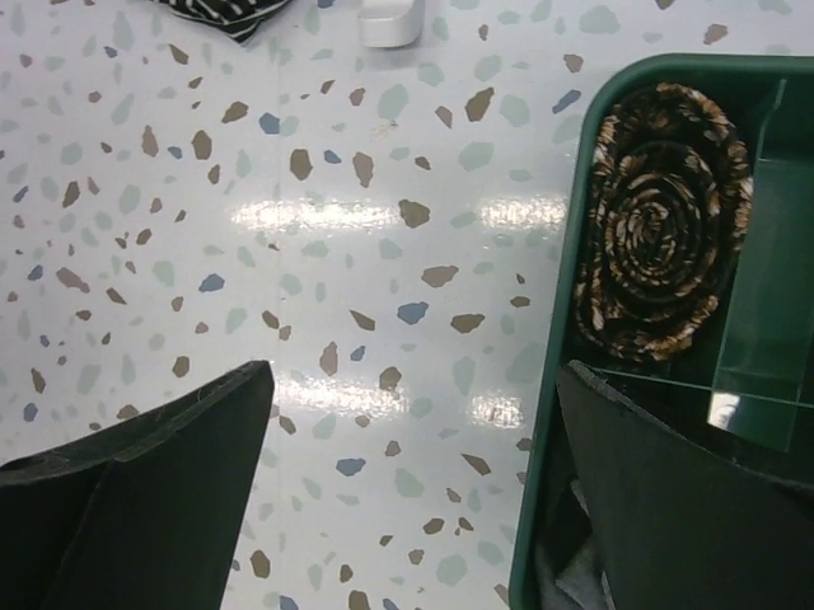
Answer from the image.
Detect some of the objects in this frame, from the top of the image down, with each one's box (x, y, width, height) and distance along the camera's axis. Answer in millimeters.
green plastic bin: [510, 55, 304, 555]; 243 mm
brown rolled cloth: [574, 83, 179, 279]; 212 mm

